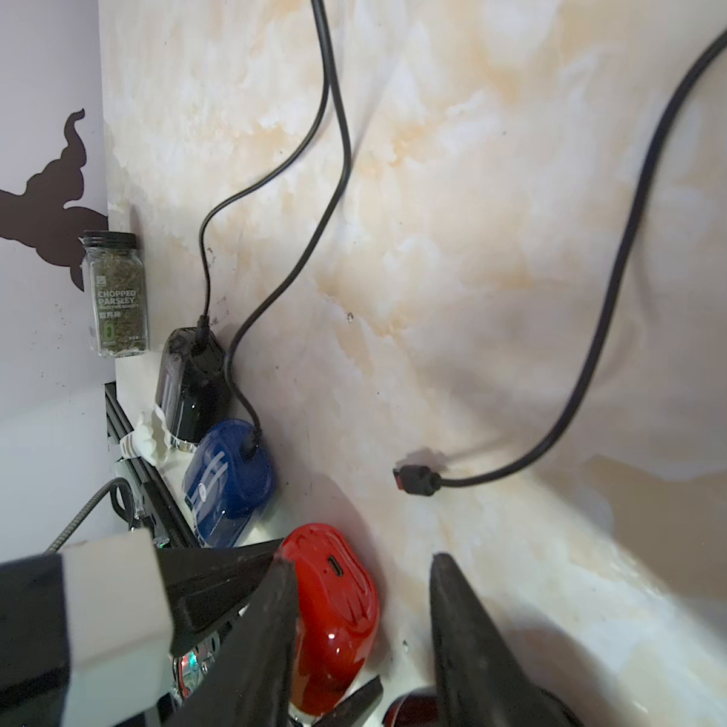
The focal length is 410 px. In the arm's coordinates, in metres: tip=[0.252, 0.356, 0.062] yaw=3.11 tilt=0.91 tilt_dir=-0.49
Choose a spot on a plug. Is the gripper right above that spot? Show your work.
Plug: at (415, 480)
Going straight down, the gripper lands at: (490, 511)
Gap right in the image ≈ -0.026 m
Gap up in the image ≈ 0.003 m
Image right, in the arm's axes = (cos(yaw), sin(yaw)) = (cos(3.11), sin(3.11)) = (-1.000, 0.032)
Image up, in the arm's axes = (-sin(yaw), cos(yaw)) = (-0.032, -1.000)
Move = gap right × image right + gap up × image up = -0.026 × (-1.000, 0.032) + 0.003 × (-0.032, -1.000) = (0.026, -0.004) m
New position = tip + move = (0.252, 0.356) + (0.026, -0.004) = (0.278, 0.352) m
Distance to move = √(0.026² + (-0.004)²) = 0.026 m
Lined up (within 0.02 m)? 0.026 ≥ 0.02, so no
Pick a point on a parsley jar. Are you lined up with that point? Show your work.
Parsley jar: at (115, 295)
Going straight down, the gripper lands at: (490, 511)
Gap right in the image ≈ -0.357 m
Gap up in the image ≈ 0.066 m
Image right, in the arm's axes = (cos(yaw), sin(yaw)) = (cos(3.11), sin(3.11)) = (-1.000, 0.032)
Image up, in the arm's axes = (-sin(yaw), cos(yaw)) = (-0.032, -1.000)
Move = gap right × image right + gap up × image up = -0.357 × (-1.000, 0.032) + 0.066 × (-0.032, -1.000) = (0.355, -0.077) m
New position = tip + move = (0.252, 0.356) + (0.355, -0.077) = (0.607, 0.279) m
Distance to move = √(0.355² + (-0.077)²) = 0.363 m
Lined up (within 0.02 m)? 0.363 ≥ 0.02, so no
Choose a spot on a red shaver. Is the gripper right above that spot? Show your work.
Red shaver: at (336, 604)
Going straight down, the gripper lands at: (490, 511)
Gap right in the image ≈ -0.051 m
Gap up in the image ≈ -0.047 m
Image right, in the arm's axes = (cos(yaw), sin(yaw)) = (cos(3.11), sin(3.11)) = (-1.000, 0.032)
Image up, in the arm's axes = (-sin(yaw), cos(yaw)) = (-0.032, -1.000)
Move = gap right × image right + gap up × image up = -0.051 × (-1.000, 0.032) + (-0.047) × (-0.032, -1.000) = (0.053, 0.045) m
New position = tip + move = (0.252, 0.356) + (0.053, 0.045) = (0.305, 0.401) m
Distance to move = √(0.053² + 0.045²) = 0.070 m
Lined up (within 0.02 m)? 0.070 ≥ 0.02, so no
